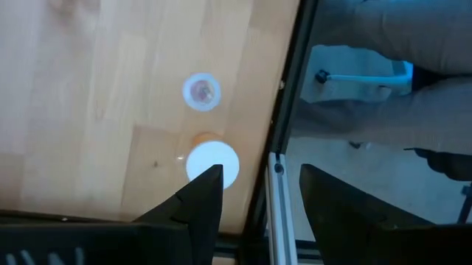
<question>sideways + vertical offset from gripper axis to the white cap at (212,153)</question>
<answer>Left by 3.2 centimeters, down by 2.7 centimeters.</answer>
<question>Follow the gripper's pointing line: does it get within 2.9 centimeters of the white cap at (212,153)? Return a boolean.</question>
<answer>False</answer>
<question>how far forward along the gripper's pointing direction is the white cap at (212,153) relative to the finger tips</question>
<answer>8.5 centimeters.</answer>
